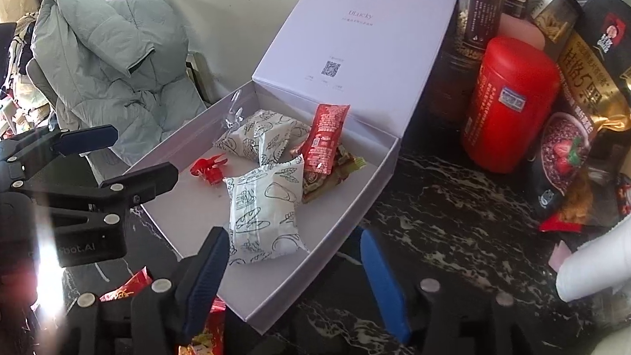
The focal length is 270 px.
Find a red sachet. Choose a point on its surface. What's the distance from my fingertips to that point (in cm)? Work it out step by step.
Where the fingertips would meet: at (296, 235), depth ≈ 12.9 cm
Red sachet: at (320, 146), depth ≈ 26.5 cm
Forward = object depth − fingertip depth = 26.5 − 12.9 = 13.6 cm
Right of the fingertips ≈ 2.4 cm
Down from the fingertips ≈ -5.0 cm
Distance = √(forward² + right² + down²) = √(13.6² + 2.4² + (-5.0)²) = 14.7 cm
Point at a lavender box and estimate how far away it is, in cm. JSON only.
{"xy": [359, 42], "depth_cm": 30.5}
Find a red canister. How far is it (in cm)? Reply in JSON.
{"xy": [517, 82], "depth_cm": 19.9}
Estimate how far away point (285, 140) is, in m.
0.306
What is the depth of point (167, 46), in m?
0.717
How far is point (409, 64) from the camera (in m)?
0.271
